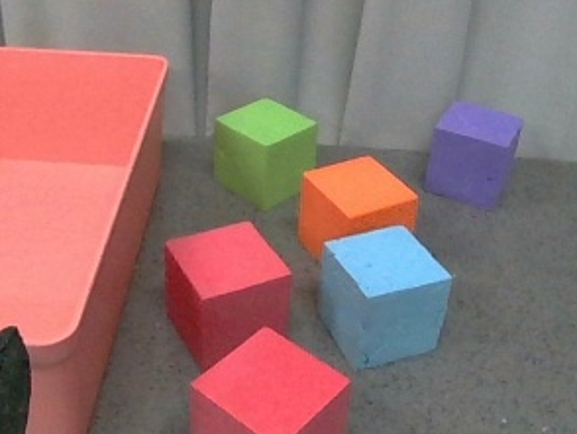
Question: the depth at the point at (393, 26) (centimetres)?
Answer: 66.3 cm

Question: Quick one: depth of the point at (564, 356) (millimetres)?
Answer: 516 mm

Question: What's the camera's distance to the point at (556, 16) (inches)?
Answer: 26.1 in

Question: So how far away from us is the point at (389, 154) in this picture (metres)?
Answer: 0.730 m

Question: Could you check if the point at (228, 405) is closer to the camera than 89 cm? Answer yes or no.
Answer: Yes

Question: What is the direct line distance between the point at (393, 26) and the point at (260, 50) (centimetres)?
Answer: 11.6 cm

